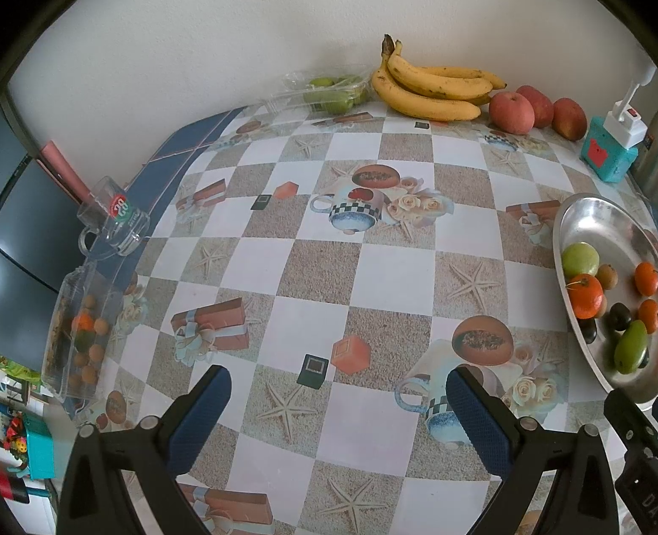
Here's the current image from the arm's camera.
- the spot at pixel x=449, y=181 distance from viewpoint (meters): 0.25
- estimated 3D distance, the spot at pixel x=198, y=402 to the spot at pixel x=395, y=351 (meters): 0.15
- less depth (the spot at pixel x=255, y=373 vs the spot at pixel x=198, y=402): spot at pixel x=198, y=402
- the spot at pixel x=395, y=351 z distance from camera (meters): 0.18
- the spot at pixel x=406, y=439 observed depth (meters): 0.15
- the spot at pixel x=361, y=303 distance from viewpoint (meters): 0.21
